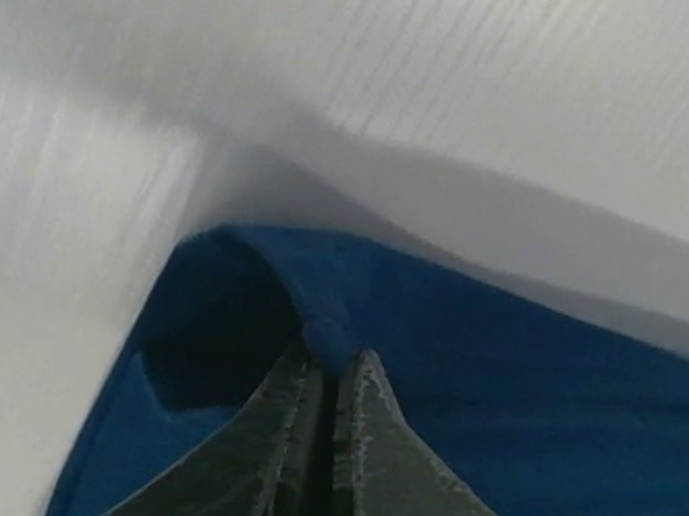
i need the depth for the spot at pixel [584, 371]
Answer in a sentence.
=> The range from the camera to the spot at pixel [584, 371] is 21.8 cm.
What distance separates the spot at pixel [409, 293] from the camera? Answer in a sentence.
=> The spot at pixel [409, 293] sits 19.7 cm from the camera.
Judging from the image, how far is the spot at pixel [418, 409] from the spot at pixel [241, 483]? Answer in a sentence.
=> Measured in 3D, the distance from the spot at pixel [418, 409] to the spot at pixel [241, 483] is 12.7 cm.
